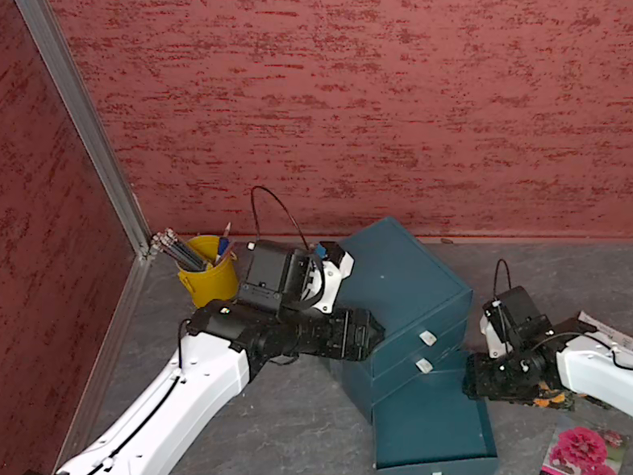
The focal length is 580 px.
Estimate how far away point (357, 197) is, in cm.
118.7
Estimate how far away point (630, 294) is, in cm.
115.2
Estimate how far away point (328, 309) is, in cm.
73.0
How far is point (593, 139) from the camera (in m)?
1.077
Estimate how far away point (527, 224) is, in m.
1.251
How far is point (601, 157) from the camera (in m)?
1.109
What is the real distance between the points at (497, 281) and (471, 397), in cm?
19.1
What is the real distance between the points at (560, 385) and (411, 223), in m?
0.633
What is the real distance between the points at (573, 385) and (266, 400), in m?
0.540
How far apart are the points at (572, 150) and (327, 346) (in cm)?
64.7
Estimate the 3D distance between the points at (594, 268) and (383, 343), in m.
0.598
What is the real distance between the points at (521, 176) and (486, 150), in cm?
9.7
